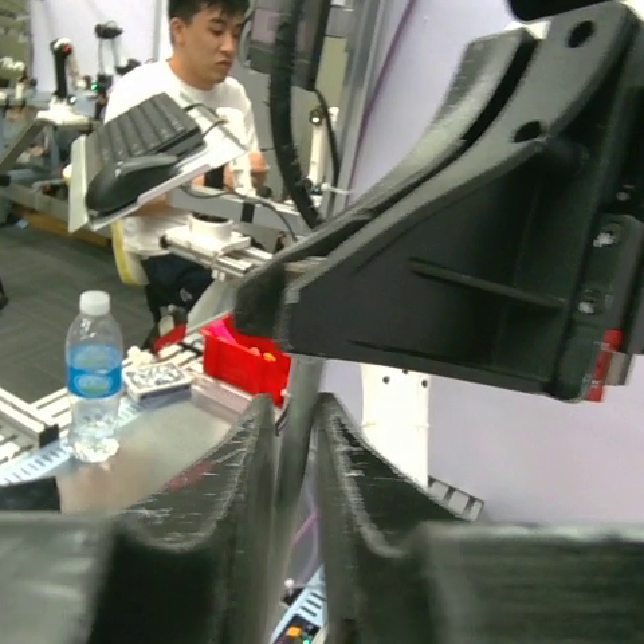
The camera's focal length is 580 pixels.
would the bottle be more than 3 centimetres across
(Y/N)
Y.
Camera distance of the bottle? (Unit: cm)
Around 67.0 centimetres.
